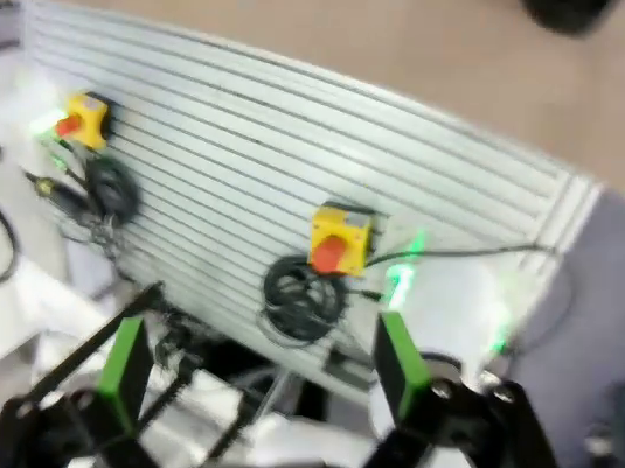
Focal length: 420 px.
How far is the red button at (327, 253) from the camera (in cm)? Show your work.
Physical span ≈ 5.1 cm
Opposite edges: (320, 272), (335, 236)
Apparent span = √((335 − 320)² + (272 − 236)²) = 39 px
Distance = focal length × physical span / apparent span = 420 × 5.1 / 39 = 54.9 cm
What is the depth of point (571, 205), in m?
0.423
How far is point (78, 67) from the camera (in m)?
0.726
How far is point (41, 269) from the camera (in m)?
0.980
